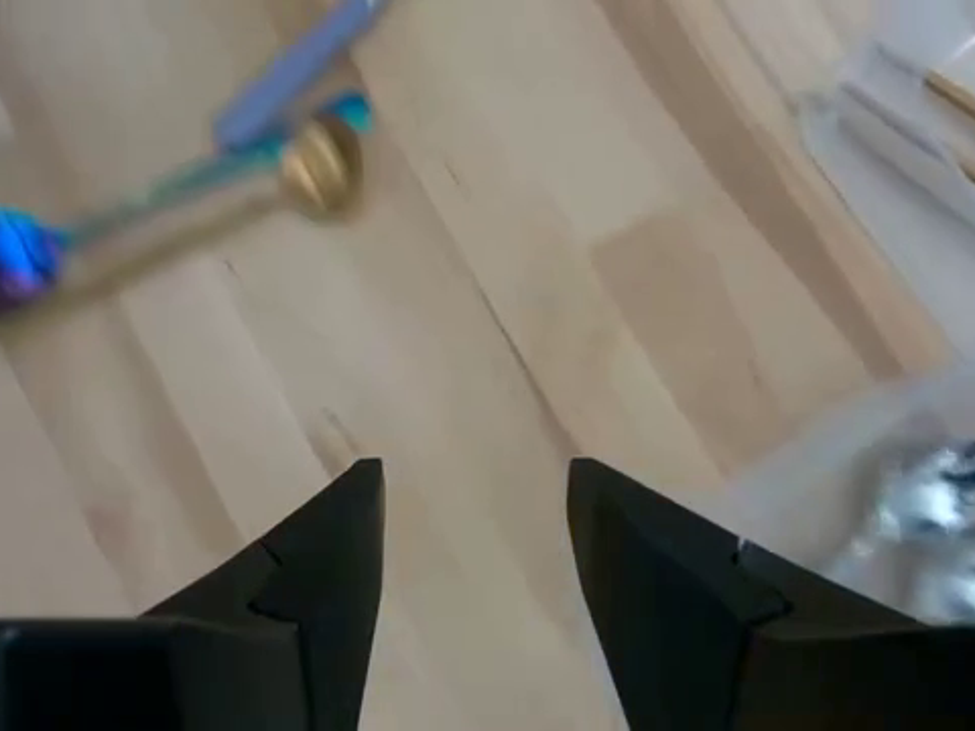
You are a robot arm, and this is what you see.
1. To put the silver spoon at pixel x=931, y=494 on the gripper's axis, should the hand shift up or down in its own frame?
down
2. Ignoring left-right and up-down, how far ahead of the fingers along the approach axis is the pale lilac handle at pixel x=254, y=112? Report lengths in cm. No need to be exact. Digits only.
20
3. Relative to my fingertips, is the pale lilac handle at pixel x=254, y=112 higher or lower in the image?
Higher
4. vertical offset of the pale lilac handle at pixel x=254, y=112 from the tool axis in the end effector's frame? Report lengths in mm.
up 59
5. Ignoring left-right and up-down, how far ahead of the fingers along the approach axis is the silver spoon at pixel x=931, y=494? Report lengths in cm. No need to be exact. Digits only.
11
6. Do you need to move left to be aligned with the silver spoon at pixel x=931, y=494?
No
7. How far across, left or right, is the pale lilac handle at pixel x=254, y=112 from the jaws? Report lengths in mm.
left 82
